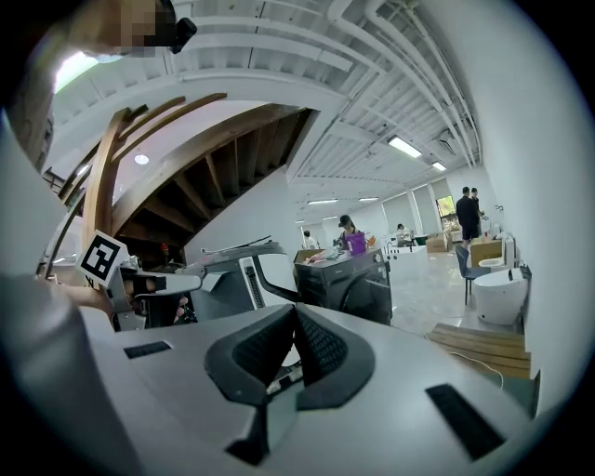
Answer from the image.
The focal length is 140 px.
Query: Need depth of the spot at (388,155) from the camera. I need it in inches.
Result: 106.7 in
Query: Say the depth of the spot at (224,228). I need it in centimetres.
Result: 192.3 cm
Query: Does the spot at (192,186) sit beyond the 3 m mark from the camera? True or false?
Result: false
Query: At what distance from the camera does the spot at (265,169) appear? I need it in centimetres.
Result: 203.0 cm
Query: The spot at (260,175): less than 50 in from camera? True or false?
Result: false
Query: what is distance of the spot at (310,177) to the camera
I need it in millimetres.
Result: 3335 mm
